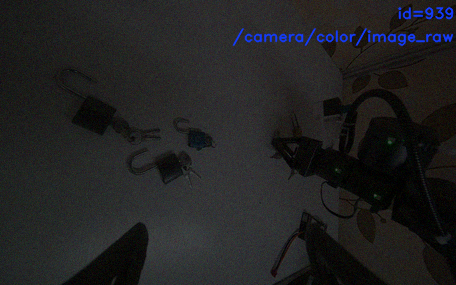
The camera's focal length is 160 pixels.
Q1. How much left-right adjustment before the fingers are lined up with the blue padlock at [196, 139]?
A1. Left: 46 mm

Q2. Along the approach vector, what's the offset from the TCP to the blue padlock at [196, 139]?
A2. Around 161 mm

